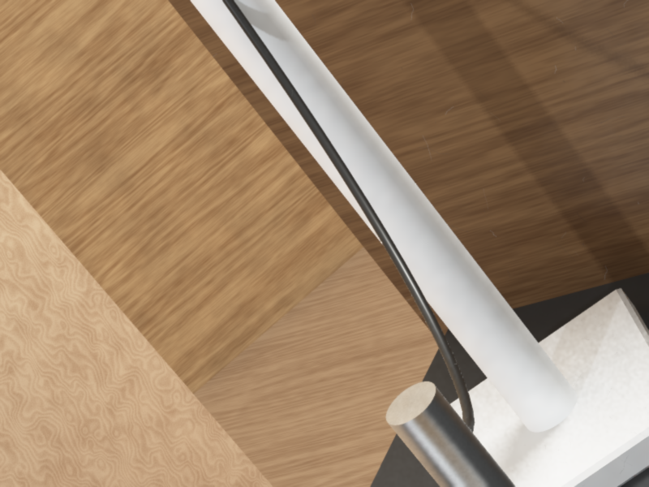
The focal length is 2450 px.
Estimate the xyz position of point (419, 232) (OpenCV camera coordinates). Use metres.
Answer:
(0.037, -0.004, 0.945)

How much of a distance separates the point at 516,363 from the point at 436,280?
0.05 meters

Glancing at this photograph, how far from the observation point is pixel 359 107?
3.491 feet

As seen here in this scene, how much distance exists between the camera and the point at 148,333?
310.1cm

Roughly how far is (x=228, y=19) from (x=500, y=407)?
223mm

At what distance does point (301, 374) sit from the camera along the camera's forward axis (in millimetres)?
3001

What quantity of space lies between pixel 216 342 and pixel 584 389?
2.15 m

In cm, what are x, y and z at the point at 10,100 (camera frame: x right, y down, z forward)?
(-38.0, -17.3, 296.6)

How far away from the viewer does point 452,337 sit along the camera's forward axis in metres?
1.13

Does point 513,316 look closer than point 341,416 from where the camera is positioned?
Yes

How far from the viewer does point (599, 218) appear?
3.460 feet

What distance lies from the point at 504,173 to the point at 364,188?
138 mm

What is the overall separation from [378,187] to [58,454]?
1.090 ft

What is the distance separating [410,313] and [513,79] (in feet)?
6.35

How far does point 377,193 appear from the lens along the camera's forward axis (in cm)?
93.6

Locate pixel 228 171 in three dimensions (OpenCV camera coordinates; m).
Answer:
(-0.121, -0.090, 3.080)

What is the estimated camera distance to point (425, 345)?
2865 millimetres

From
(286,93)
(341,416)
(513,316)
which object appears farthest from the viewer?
(341,416)

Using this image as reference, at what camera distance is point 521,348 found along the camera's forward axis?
3.192 feet

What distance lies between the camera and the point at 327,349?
9.874ft

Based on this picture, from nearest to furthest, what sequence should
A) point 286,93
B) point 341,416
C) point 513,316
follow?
point 286,93
point 513,316
point 341,416

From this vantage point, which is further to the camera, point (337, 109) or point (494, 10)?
point (494, 10)
